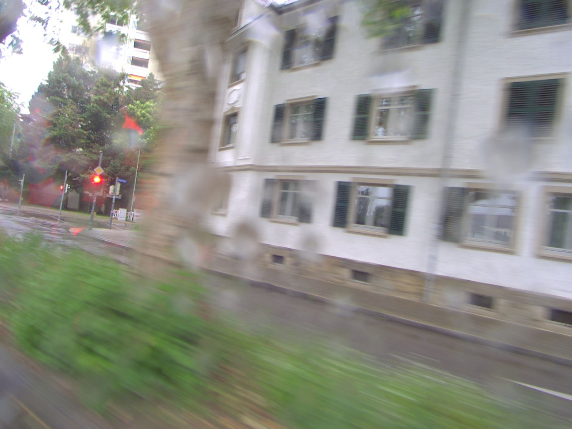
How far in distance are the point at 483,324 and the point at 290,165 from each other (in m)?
8.24

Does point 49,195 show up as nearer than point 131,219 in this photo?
No

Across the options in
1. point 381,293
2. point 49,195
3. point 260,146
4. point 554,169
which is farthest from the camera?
point 49,195

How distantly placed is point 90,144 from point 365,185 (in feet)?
136

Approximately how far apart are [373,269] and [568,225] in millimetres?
5265

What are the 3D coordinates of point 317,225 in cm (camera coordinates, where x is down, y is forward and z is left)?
(40, 1267, -113)

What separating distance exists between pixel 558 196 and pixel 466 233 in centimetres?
231

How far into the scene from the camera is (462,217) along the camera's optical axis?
33.2 feet

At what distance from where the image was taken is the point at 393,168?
445 inches

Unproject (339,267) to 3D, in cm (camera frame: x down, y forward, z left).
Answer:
(174, 1196, -180)

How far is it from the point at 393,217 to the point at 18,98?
7693cm

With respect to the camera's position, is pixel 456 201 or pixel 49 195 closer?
pixel 456 201

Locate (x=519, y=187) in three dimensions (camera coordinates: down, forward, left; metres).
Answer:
(-0.69, 9.56, -6.26)

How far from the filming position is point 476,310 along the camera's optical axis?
31.9 feet

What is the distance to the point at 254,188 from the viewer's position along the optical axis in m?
14.7

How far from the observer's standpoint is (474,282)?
387 inches

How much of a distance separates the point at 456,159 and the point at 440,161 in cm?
43

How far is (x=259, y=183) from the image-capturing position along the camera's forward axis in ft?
48.1

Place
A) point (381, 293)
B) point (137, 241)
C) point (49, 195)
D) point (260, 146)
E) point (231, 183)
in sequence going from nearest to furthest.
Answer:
point (381, 293), point (260, 146), point (231, 183), point (137, 241), point (49, 195)

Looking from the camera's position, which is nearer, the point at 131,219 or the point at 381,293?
the point at 381,293

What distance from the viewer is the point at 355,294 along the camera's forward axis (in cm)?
1038

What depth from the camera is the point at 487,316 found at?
376 inches

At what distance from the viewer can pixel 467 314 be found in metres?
9.56
